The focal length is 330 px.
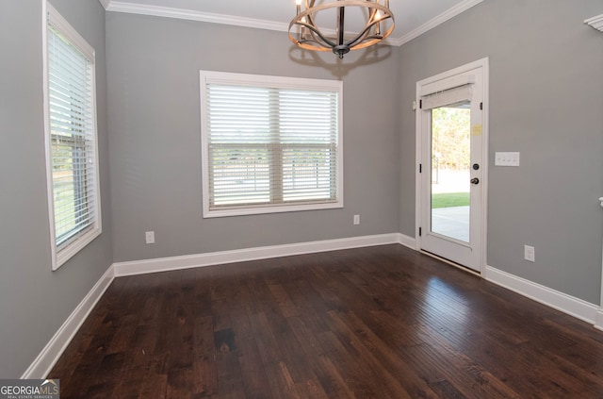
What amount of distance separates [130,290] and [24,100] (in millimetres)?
1990

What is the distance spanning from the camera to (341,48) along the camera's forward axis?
236cm

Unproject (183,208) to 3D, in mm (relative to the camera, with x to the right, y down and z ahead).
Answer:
(-1345, 107, 3742)

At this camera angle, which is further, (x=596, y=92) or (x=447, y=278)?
(x=447, y=278)

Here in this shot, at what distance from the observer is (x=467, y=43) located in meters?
3.44

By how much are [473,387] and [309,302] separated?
139 cm

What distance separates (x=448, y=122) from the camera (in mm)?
3797

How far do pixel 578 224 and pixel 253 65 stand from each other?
3.51m

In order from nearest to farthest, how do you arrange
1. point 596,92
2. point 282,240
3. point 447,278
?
point 596,92, point 447,278, point 282,240

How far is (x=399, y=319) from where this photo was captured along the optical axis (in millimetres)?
2535

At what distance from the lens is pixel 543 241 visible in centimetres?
279

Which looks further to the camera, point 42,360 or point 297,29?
point 297,29

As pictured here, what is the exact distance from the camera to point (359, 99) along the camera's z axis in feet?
14.5

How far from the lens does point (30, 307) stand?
69.9 inches

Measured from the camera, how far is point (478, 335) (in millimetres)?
2291

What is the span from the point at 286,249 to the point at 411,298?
5.77 ft

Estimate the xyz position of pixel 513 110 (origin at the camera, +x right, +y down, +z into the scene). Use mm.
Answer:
(1922, -801, 2977)

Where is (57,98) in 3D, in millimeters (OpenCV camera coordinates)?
(-1635, -677, 2209)

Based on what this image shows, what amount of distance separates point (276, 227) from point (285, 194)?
0.44m

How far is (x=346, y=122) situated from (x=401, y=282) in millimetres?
2199

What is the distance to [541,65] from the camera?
2.73m

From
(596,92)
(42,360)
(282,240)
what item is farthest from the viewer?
(282,240)

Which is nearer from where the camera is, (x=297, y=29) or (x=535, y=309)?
(x=535, y=309)
